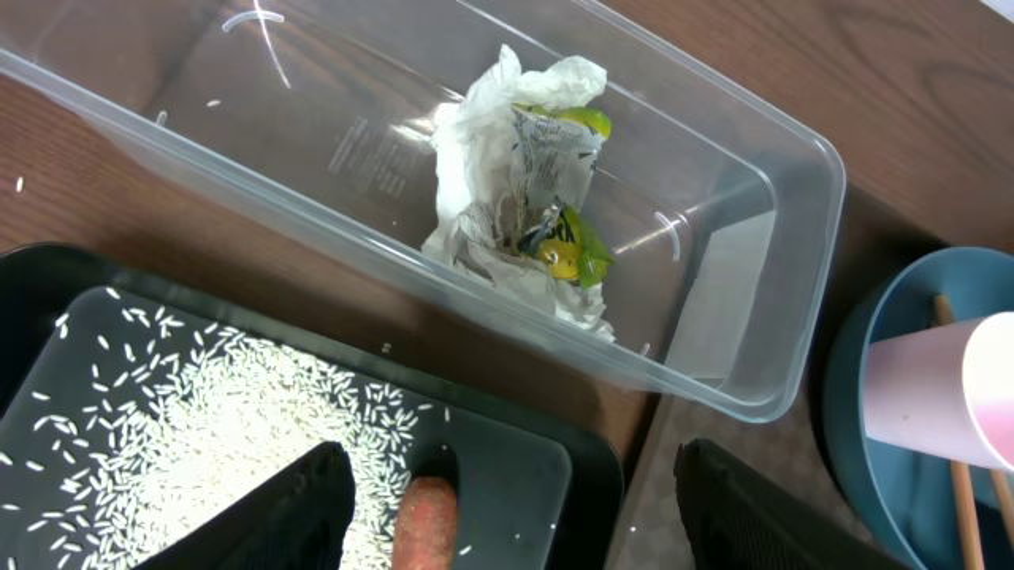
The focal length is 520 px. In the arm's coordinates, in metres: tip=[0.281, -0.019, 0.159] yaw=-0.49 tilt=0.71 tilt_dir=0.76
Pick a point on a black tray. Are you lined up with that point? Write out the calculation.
Black tray: at (48, 271)
Going straight down, the gripper lands at: (417, 422)
Error right in the picture ~ -0.153 m
Error up in the picture ~ 0.060 m
Picture right, in the arm's axes = (cos(yaw), sin(yaw)) = (cos(-0.49), sin(-0.49)) = (0.882, -0.471)
Picture up, in the arm's axes = (-sin(yaw), cos(yaw)) = (0.471, 0.882)
Move = error right * picture right + error up * picture up = -0.153 * (0.882, -0.471) + 0.060 * (0.471, 0.882) = (-0.107, 0.125) m
Goal = tip + move = (0.281, -0.019) + (-0.107, 0.125) = (0.174, 0.106) m
Distance to move = sqrt((-0.107)**2 + 0.125**2) = 0.165 m
Lined up (within 0.02 m)? 0.165 >= 0.02, so no
